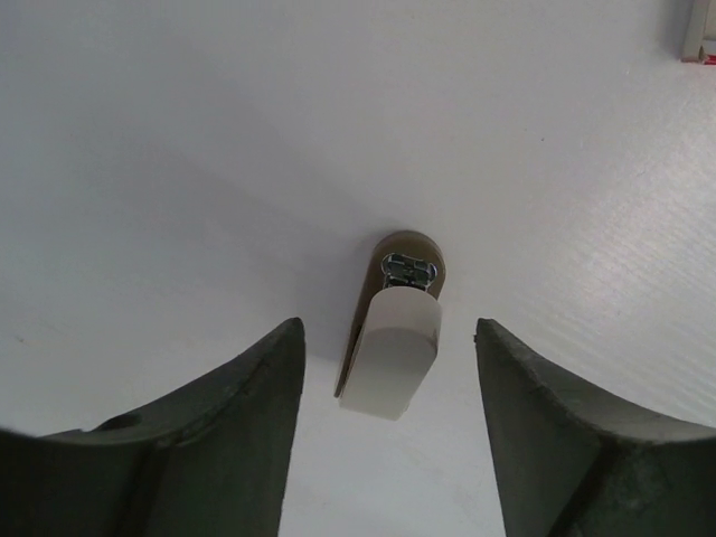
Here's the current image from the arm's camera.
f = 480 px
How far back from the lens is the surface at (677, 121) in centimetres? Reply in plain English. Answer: 14.7 cm or so.
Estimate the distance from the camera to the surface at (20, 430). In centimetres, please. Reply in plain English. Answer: That's 23.7 cm.
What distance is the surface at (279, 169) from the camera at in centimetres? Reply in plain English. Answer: 16.7 cm from the camera.
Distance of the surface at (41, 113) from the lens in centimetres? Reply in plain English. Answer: 16.6 cm.
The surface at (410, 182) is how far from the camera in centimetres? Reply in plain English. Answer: About 16.5 cm from the camera.
